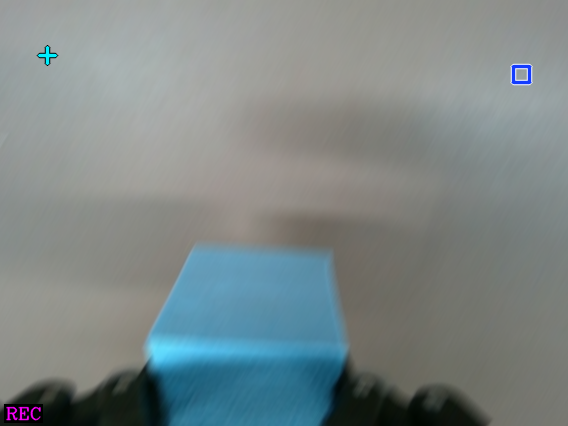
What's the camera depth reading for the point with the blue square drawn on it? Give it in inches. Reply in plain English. Depth: 9.4 inches.
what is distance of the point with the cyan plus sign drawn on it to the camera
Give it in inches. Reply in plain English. Looks like 8.9 inches.
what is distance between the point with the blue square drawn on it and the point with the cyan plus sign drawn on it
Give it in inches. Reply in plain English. The distance is about 11.4 inches.
